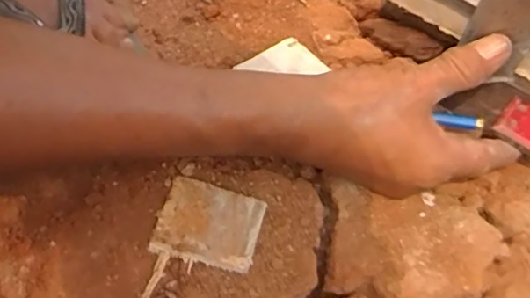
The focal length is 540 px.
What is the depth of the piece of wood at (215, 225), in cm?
32.0
